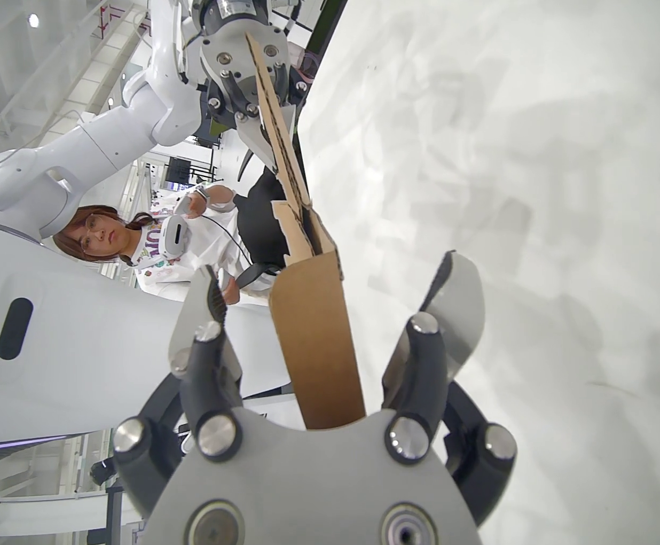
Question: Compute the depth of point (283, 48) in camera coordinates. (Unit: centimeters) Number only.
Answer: 19.4

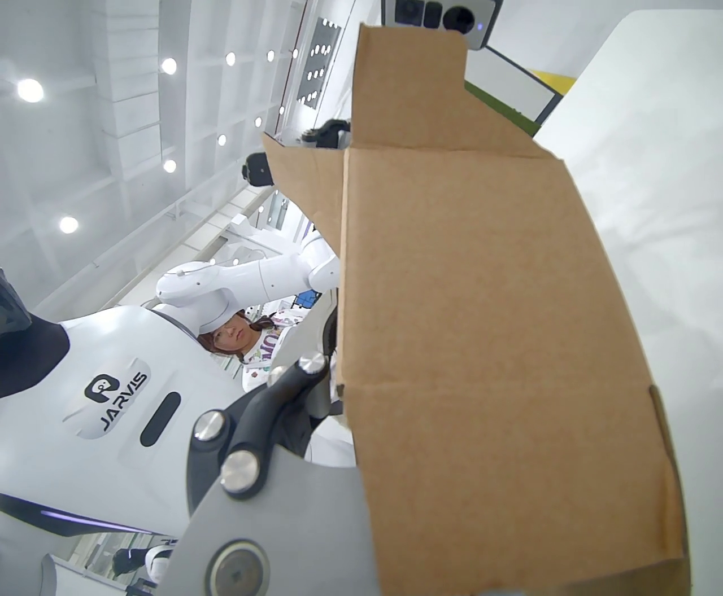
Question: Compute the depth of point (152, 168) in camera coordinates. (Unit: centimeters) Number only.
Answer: 432.5

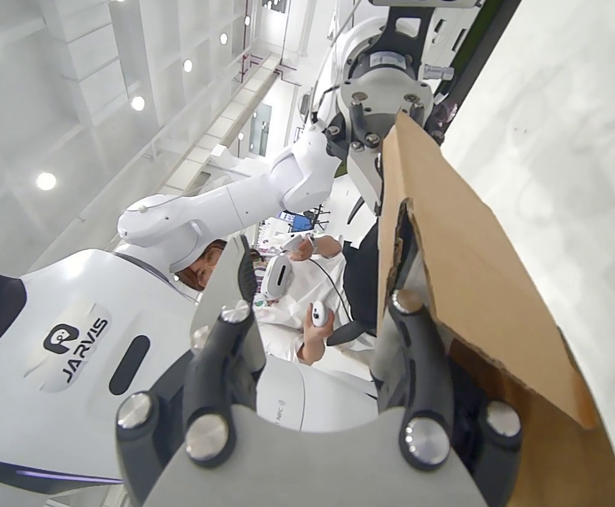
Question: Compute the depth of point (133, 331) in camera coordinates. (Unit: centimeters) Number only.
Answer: 37.5

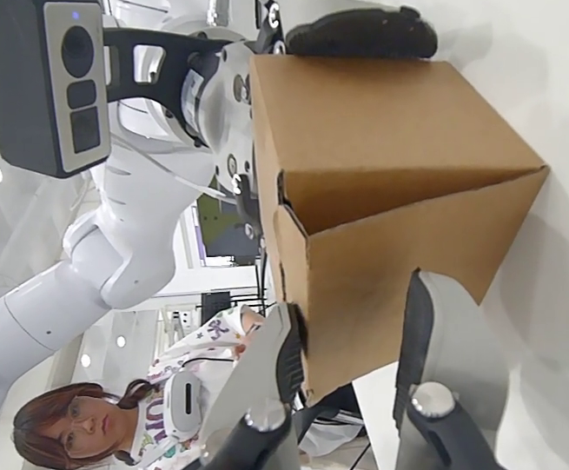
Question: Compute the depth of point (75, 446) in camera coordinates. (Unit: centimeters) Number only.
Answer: 92.3

